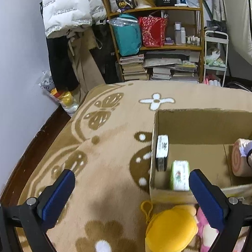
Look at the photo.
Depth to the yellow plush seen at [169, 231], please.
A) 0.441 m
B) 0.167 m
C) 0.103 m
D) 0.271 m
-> B
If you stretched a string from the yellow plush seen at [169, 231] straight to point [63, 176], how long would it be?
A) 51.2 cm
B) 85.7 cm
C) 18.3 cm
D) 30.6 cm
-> C
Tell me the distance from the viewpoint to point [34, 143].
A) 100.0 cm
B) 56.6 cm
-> A
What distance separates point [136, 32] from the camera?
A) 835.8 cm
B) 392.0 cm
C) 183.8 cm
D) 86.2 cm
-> D
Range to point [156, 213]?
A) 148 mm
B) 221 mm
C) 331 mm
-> B
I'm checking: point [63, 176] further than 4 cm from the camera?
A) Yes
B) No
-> A
